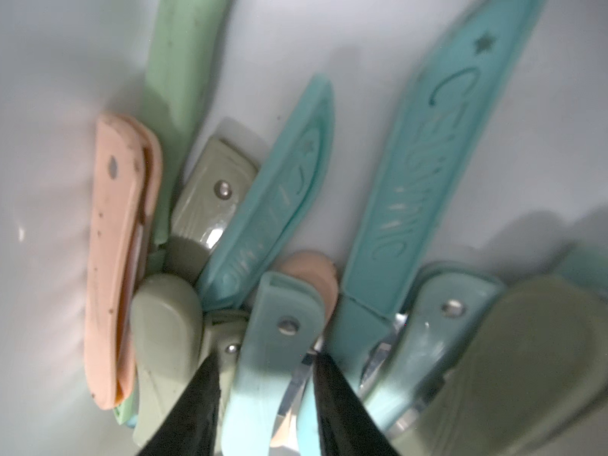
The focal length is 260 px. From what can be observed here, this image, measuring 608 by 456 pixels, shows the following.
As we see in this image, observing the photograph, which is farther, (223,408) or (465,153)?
(223,408)

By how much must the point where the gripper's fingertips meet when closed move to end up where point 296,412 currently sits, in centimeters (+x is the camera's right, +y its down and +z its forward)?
(0.9, 2.0, 0.9)

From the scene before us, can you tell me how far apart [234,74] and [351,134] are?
0.120ft

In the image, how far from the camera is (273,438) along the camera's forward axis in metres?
0.11

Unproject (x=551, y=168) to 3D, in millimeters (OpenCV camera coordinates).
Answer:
(63, -15, 76)

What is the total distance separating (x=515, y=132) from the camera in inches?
2.87

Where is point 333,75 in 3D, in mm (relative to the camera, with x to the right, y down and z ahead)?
(7, -38, 69)

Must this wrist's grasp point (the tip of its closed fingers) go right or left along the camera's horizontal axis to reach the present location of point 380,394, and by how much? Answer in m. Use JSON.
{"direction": "right", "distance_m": 0.039}

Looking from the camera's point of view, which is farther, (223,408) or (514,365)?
(223,408)

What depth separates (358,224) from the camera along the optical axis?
85 mm

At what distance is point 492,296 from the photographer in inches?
3.14

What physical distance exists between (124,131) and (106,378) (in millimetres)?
80

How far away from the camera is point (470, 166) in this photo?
0.08 m

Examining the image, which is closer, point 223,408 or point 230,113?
point 230,113

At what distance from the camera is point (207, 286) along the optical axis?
0.266 ft

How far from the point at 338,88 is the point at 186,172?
0.05 metres

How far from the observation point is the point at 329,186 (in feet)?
0.27

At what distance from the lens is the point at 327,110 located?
0.07m

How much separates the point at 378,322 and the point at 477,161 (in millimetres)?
52

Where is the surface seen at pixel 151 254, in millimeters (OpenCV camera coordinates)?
(-48, 8, 74)

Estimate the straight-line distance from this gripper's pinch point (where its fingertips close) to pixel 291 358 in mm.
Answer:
17

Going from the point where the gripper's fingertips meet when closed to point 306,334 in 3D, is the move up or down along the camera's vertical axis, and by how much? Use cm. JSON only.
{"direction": "up", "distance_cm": 1.9}

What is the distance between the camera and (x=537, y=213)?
0.08 meters

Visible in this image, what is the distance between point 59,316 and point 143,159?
6.1cm

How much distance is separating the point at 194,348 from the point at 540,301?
96mm
